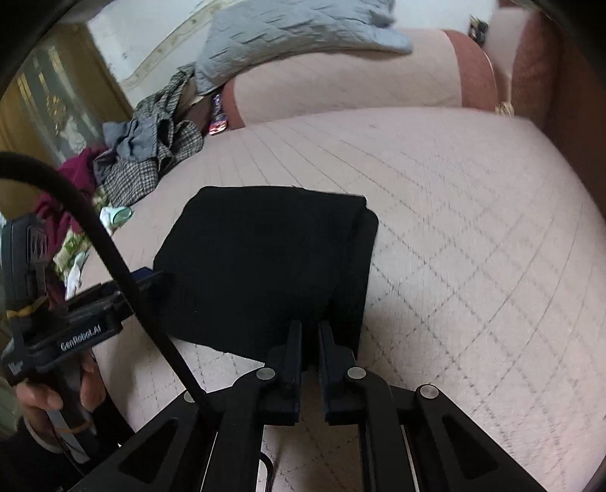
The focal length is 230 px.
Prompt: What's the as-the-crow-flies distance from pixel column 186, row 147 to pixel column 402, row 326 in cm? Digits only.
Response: 77.0

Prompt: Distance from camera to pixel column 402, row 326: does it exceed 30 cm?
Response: Nope

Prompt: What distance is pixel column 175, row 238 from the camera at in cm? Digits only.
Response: 21.3

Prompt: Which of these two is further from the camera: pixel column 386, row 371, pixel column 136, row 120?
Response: pixel column 136, row 120

